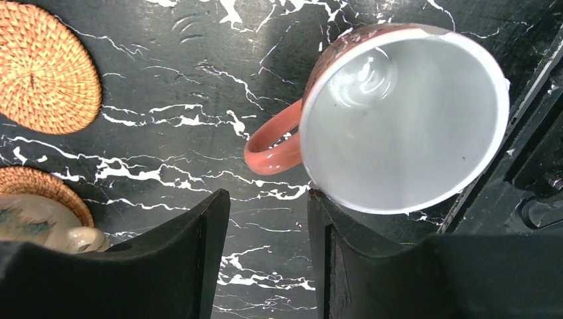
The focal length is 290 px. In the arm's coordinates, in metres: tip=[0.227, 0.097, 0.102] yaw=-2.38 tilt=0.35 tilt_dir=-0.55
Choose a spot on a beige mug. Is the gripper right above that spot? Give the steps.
Beige mug: at (38, 222)
Spot straight below the gripper: (281, 125)
Offset right in the picture ≈ -0.194 m
Offset up in the picture ≈ -0.070 m
Picture right, in the arm's axes = (cos(yaw), sin(yaw)) = (cos(-2.38), sin(-2.38)) = (-0.724, -0.690)
Picture up, in the arm's axes = (-sin(yaw), cos(yaw)) = (0.690, -0.724)
Move = offset right × picture right + offset up × picture up = -0.194 × (-0.724, -0.690) + (-0.070) × (0.690, -0.724) = (0.092, 0.185) m
Target = tip + move = (0.227, 0.097) + (0.092, 0.185) = (0.319, 0.282) m
Length of the move = √(0.092² + 0.185²) = 0.207 m
Lined up (within 0.02 m)? 0.207 ≥ 0.02, so no
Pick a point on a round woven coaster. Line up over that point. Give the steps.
Round woven coaster: at (50, 80)
Spot straight below the gripper: (281, 125)
Offset right in the picture ≈ -0.175 m
Offset up in the picture ≈ 0.034 m
Picture right, in the arm's axes = (cos(yaw), sin(yaw)) = (cos(-2.38), sin(-2.38)) = (-0.724, -0.690)
Picture up, in the arm's axes = (-sin(yaw), cos(yaw)) = (0.690, -0.724)
Move = offset right × picture right + offset up × picture up = -0.175 × (-0.724, -0.690) + 0.034 × (0.690, -0.724) = (0.150, 0.096) m
Target = tip + move = (0.227, 0.097) + (0.150, 0.096) = (0.377, 0.193) m
Length of the move = √(0.150² + 0.096²) = 0.178 m
Lined up before moving (within 0.02 m)? 0.178 ≥ 0.02, so no
